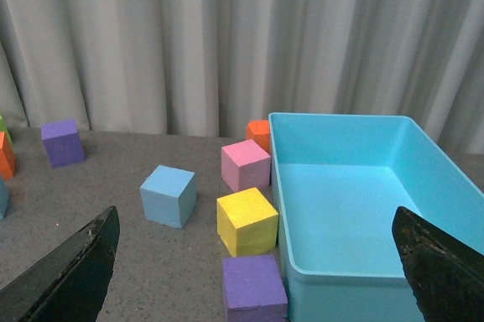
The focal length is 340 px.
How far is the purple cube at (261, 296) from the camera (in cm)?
32.9
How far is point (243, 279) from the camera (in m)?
0.333
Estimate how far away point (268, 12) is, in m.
0.588
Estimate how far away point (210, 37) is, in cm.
60.7
